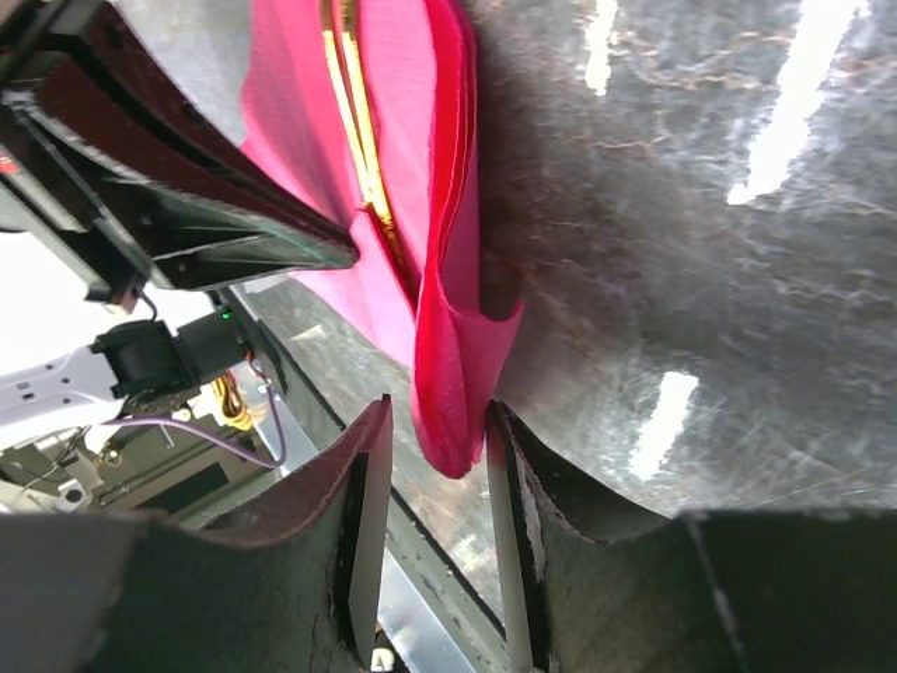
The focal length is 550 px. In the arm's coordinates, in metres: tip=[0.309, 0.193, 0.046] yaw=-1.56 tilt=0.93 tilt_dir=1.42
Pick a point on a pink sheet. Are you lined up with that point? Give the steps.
Pink sheet: at (418, 56)
Going straight down, the gripper lands at: (537, 356)
Gap right in the image: about -0.047 m
Gap up in the image: about 0.076 m
Image right, in the arm's axes = (cos(yaw), sin(yaw)) = (cos(-1.56), sin(-1.56)) = (0.011, -1.000)
Image up, in the arm's axes = (-sin(yaw), cos(yaw)) = (1.000, 0.011)
Move = gap right * image right + gap up * image up = -0.047 * (0.011, -1.000) + 0.076 * (1.000, 0.011) = (0.075, 0.048) m
Target = tip + move = (0.309, 0.193) + (0.075, 0.048) = (0.384, 0.241) m
Length of the move = sqrt(0.075^2 + 0.048^2) = 0.089 m
Lined up (within 0.02 m)? 0.089 >= 0.02, so no
